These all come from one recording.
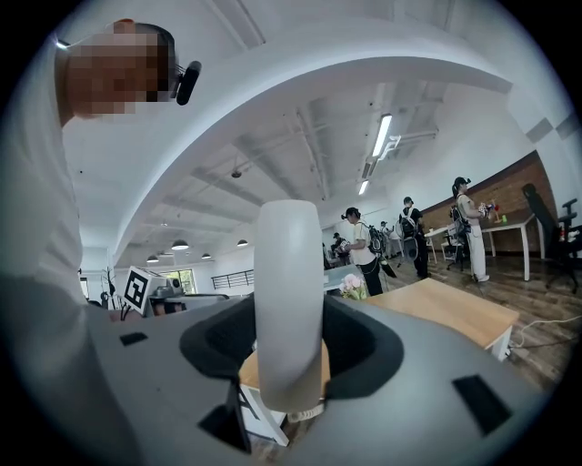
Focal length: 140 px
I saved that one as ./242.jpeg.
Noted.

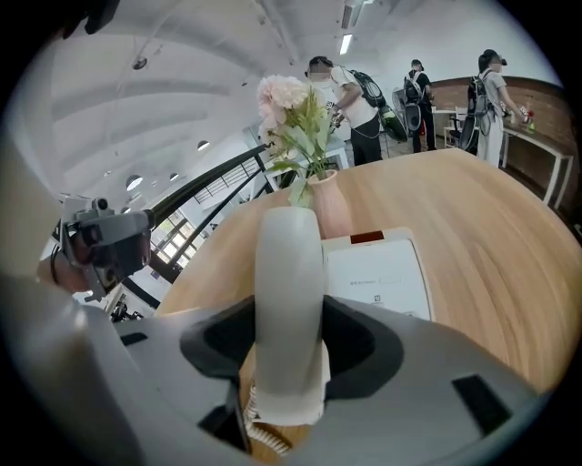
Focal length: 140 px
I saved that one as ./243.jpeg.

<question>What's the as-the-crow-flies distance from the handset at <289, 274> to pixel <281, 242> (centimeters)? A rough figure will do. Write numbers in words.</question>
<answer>two centimetres</answer>
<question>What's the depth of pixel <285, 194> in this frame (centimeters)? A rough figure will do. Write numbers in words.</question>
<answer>fifty-nine centimetres</answer>
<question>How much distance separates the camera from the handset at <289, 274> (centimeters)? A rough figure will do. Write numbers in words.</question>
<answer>nine centimetres</answer>
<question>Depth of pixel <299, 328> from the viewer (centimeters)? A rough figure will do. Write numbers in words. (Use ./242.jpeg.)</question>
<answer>seven centimetres</answer>
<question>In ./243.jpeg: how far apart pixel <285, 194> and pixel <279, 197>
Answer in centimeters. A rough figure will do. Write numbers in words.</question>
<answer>three centimetres</answer>
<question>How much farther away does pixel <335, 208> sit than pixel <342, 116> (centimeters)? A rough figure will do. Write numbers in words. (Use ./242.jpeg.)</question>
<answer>four hundred nine centimetres</answer>
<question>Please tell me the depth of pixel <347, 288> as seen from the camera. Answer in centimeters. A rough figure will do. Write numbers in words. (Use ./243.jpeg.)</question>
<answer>thirteen centimetres</answer>
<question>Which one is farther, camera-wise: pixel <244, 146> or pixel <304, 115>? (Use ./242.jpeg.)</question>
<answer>pixel <244, 146></answer>
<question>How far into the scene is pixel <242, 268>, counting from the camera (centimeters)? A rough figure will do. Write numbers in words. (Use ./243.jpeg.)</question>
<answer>thirty-three centimetres</answer>
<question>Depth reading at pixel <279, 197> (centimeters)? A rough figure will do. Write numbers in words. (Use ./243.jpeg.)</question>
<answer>fifty-eight centimetres</answer>
